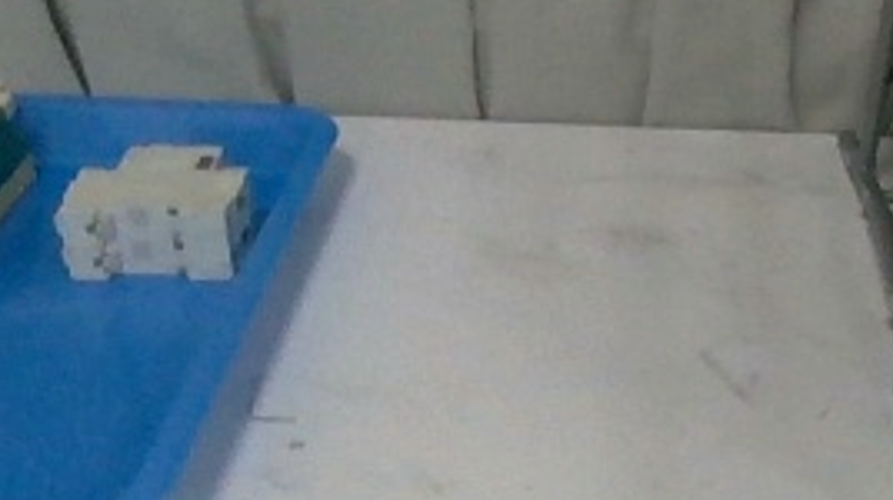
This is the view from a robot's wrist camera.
**Question:** Jaw opening for the white blocky component at (164, 208)?
**Answer:** 84 mm.

**Question:** what is distance of the white blocky component at (164, 208) to the camera
**Answer:** 591 mm.

